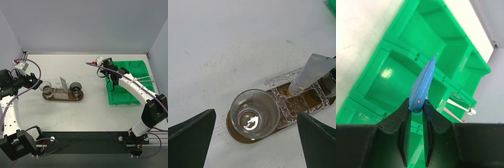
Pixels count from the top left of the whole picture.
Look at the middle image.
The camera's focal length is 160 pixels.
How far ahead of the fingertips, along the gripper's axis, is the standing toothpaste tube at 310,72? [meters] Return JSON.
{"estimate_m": 0.123}
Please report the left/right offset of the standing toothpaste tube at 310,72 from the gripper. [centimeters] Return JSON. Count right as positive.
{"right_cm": 9.1}
